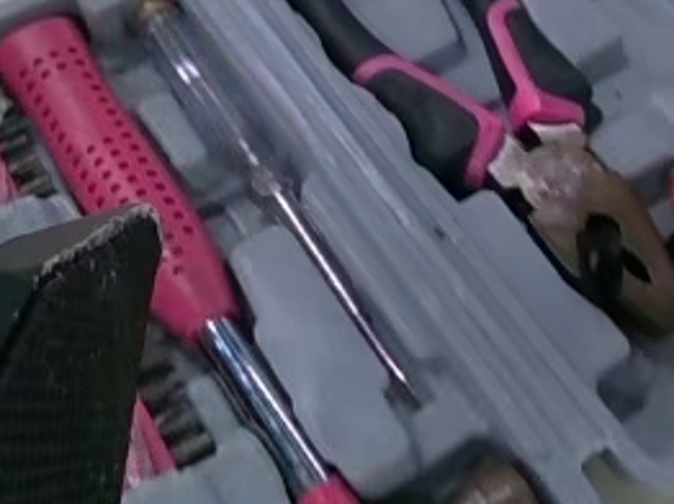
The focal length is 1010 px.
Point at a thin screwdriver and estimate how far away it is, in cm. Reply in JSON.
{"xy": [155, 16], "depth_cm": 27.5}
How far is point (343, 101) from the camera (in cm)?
25.7
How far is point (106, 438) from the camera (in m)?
0.086
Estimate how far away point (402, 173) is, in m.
0.246
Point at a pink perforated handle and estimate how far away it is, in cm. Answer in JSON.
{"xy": [111, 163], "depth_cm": 24.4}
